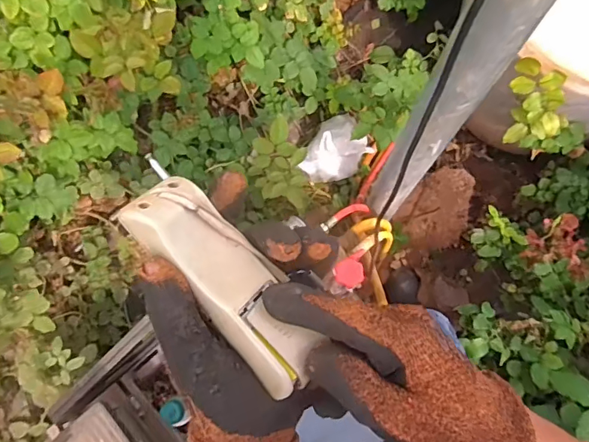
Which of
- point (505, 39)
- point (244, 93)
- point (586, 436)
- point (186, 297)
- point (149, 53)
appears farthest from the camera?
point (244, 93)

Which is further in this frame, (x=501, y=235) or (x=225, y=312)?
(x=501, y=235)

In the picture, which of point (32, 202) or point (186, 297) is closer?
point (186, 297)

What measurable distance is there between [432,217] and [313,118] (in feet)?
1.475

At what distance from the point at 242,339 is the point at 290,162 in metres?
0.771

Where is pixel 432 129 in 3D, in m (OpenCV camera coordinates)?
(0.199, -0.132, 0.684)

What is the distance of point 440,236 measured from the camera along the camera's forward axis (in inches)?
54.48

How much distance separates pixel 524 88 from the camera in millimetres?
1014

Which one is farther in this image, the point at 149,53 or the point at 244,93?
the point at 244,93

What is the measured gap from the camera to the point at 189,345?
234 millimetres

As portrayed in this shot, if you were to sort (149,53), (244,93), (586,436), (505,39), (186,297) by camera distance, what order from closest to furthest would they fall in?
(186,297) → (505,39) → (586,436) → (149,53) → (244,93)

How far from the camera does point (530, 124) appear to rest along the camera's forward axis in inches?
40.85

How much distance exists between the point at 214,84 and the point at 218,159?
29.4 cm

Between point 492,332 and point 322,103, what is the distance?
70.5cm

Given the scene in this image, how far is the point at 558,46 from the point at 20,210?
4.943ft

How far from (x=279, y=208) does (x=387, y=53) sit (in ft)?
1.836

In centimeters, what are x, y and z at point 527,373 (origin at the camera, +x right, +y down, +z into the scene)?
(45.8, 30.1, 93.8)

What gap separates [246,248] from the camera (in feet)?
0.861

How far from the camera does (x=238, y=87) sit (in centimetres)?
126.4

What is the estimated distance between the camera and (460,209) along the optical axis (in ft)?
4.540

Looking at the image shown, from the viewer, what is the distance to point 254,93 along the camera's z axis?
1.246m

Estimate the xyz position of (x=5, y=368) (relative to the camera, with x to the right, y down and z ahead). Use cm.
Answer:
(-74.5, 37.9, 120.6)

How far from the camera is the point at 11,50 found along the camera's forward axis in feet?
2.806
